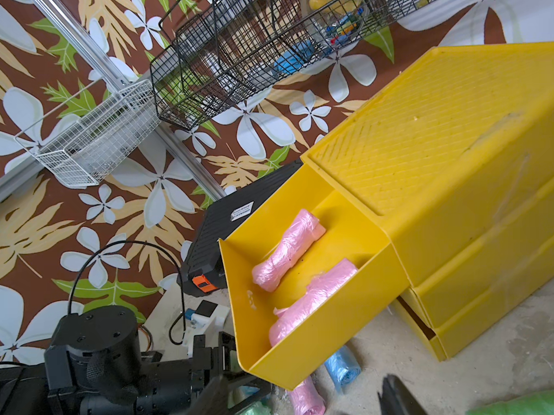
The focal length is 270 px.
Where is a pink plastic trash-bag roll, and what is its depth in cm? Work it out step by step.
Position in the image: (305, 230)
Edges: (259, 286), (315, 217)
Size in pixels = sqrt((315 - 259)^2 + (286 - 217)^2) = 89 px
Real size ≈ 9.8 cm
Depth = focal length * real size / size in pixels = 270 * 9.8 / 89 = 29.7 cm
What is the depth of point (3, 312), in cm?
57.3
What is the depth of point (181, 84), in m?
0.631
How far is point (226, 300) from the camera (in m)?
0.620
